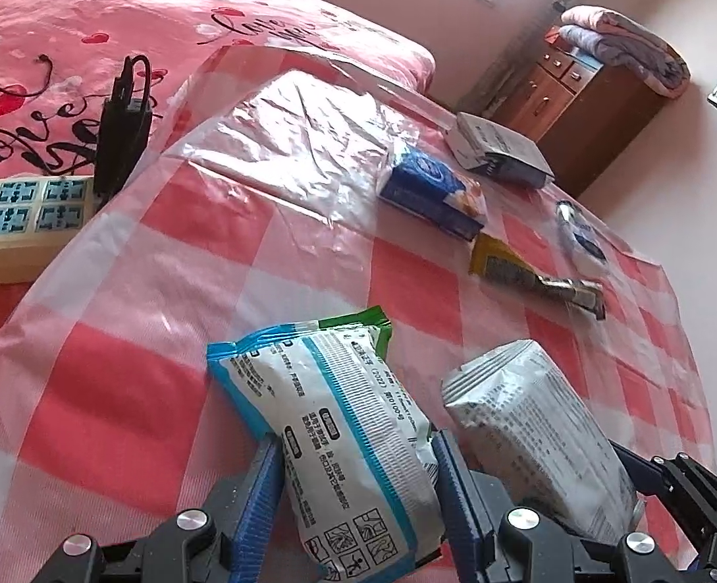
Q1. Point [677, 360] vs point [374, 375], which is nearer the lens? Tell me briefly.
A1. Should be point [374, 375].

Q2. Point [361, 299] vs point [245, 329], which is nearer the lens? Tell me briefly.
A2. Should be point [245, 329].

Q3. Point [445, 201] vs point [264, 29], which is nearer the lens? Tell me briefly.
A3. Should be point [445, 201].

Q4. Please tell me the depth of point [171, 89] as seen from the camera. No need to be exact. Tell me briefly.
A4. 432 millimeters.

